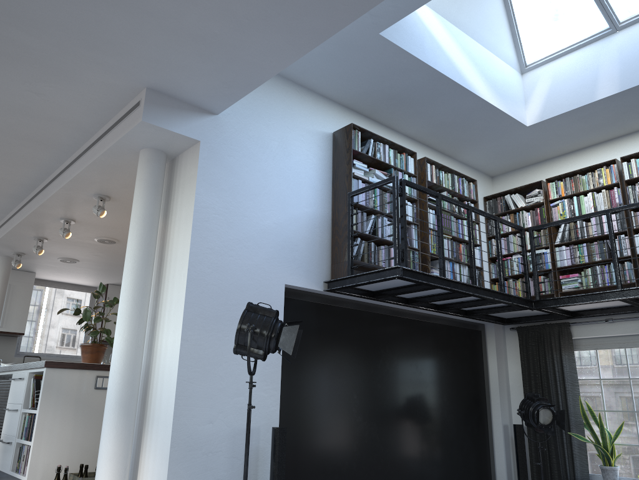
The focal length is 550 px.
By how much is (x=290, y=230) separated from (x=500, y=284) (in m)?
2.28

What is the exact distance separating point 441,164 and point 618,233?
2.10 m

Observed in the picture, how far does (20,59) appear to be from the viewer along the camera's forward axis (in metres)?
4.20

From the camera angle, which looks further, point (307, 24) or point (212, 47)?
point (212, 47)

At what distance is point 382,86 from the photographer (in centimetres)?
573

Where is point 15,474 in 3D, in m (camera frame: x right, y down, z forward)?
(-2.80, 2.35, 5.08)

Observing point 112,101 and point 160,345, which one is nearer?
point 160,345

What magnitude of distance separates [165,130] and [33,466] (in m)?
3.16

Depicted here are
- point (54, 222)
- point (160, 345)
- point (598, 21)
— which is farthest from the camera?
point (54, 222)

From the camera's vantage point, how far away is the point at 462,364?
6.67m

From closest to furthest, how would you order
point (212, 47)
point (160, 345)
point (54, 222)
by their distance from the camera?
1. point (212, 47)
2. point (160, 345)
3. point (54, 222)

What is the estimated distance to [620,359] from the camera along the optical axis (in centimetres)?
625

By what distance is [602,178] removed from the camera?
645cm

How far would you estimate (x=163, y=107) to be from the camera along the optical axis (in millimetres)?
4596

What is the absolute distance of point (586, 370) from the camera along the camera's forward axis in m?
6.50

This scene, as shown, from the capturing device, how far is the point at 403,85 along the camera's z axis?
18.7 ft

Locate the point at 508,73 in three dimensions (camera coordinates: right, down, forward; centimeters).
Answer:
(221, -168, 646)

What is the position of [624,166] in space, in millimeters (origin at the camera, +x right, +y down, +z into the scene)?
(3464, -581, 6284)

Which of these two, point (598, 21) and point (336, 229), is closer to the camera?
point (336, 229)

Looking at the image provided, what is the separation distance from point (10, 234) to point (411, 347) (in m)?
5.62

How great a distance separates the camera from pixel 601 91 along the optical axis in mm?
5874

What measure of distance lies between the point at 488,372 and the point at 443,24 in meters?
4.26

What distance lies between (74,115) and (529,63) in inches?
200
